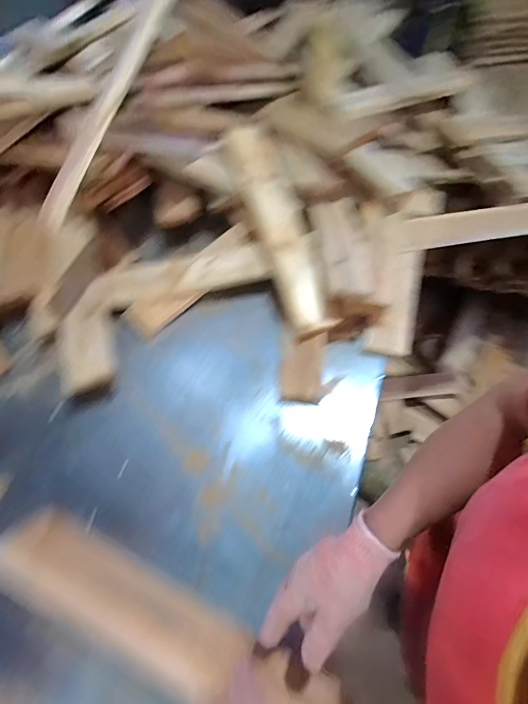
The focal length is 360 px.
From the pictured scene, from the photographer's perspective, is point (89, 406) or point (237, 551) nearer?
point (237, 551)

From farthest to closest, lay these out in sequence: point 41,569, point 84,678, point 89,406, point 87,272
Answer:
1. point 87,272
2. point 89,406
3. point 84,678
4. point 41,569

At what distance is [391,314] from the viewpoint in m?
0.695

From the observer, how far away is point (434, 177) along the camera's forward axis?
3.184 feet

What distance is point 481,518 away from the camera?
0.786 feet

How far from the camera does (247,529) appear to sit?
1.834 feet

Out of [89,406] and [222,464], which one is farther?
[89,406]

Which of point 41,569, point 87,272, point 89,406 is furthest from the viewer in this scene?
point 87,272

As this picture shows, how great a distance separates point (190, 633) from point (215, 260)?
2.059ft

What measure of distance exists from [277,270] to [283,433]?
333 millimetres

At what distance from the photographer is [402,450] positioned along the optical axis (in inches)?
52.40

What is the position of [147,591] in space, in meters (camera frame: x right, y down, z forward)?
(-0.156, 0.321, 0.479)

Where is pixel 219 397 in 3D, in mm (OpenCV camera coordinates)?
(-83, 85, 666)

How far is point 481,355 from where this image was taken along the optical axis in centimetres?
158.5

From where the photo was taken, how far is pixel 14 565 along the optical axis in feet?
1.469

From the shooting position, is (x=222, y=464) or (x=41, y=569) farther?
(x=222, y=464)

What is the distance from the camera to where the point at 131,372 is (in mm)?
700

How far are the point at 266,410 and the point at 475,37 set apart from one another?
2.664m

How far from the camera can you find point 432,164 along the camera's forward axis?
99.6 cm

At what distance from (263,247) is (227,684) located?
0.685 metres

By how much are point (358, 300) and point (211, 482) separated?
42.6 centimetres

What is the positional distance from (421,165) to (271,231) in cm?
53.5

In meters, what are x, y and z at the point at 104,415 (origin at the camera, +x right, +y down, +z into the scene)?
(-0.299, 0.118, 0.669)
